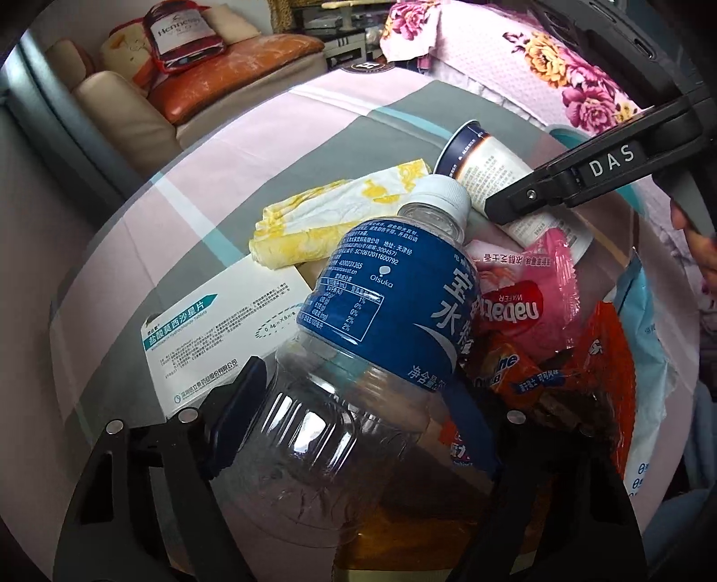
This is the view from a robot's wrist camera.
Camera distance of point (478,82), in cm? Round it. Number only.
46
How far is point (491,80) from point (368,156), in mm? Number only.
529
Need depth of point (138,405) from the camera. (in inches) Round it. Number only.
6
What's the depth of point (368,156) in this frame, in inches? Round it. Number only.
8
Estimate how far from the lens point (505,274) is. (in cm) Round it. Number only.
12
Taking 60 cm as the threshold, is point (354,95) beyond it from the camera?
no
